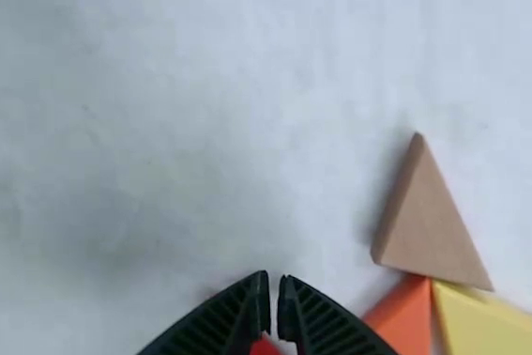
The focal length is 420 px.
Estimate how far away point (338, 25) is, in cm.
9.6
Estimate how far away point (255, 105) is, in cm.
10.4
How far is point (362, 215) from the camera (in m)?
0.115
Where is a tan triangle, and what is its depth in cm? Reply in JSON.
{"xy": [425, 220], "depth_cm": 10.6}
